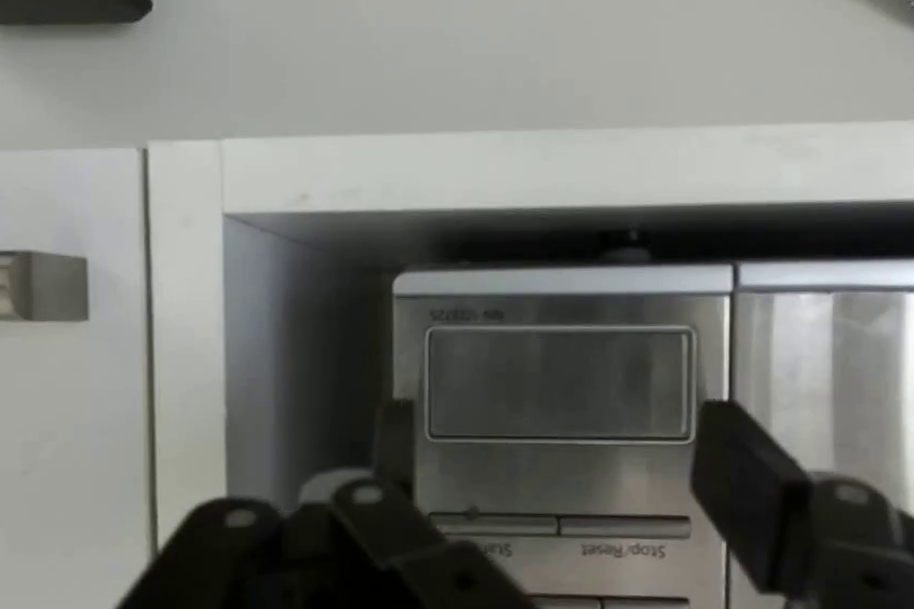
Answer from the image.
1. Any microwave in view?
yes
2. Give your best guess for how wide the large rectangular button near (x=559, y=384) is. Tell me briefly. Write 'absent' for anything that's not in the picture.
The large rectangular button near (x=559, y=384) has a width of 2.9 centimeters.
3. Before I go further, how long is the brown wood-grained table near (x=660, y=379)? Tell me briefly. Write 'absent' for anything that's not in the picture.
absent
